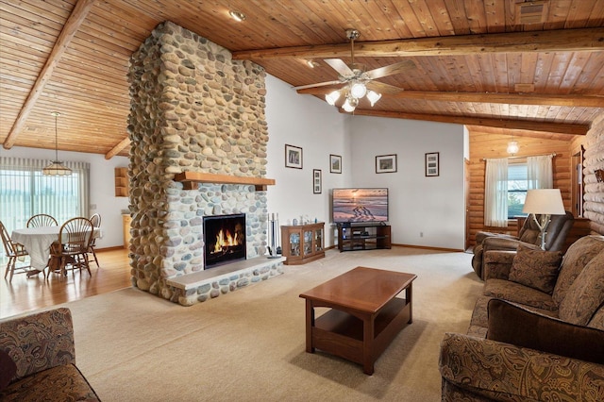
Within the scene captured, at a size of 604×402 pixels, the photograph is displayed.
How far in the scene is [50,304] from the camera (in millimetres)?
3830

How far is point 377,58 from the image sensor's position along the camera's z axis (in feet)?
13.8

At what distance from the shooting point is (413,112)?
694 centimetres

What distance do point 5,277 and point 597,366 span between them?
683 centimetres

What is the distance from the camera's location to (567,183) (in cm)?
700

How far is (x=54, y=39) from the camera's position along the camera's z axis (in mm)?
3775

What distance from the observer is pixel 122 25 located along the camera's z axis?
382cm

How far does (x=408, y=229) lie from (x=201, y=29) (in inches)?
232

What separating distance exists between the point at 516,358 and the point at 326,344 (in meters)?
1.53

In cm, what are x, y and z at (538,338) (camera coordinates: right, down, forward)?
(92, 54, 125)

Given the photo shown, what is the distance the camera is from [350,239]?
7.23 metres

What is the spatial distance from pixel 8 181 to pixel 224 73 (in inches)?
199

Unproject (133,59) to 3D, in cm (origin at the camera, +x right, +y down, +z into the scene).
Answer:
(-229, -192, 436)

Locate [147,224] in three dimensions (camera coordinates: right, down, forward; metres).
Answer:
(-2.03, 0.30, 4.21)

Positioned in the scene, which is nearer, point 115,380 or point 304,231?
point 115,380

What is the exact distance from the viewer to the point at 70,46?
396 centimetres

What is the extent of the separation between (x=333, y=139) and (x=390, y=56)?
399cm

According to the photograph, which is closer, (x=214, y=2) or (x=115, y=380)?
(x=115, y=380)

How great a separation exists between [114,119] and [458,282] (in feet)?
21.7

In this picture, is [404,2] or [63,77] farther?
[63,77]

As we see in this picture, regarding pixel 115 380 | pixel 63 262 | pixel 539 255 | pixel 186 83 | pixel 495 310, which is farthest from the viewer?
pixel 63 262

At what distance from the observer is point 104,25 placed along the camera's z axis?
3.74 m

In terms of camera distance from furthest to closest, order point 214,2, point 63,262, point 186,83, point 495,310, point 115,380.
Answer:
point 63,262
point 186,83
point 214,2
point 115,380
point 495,310
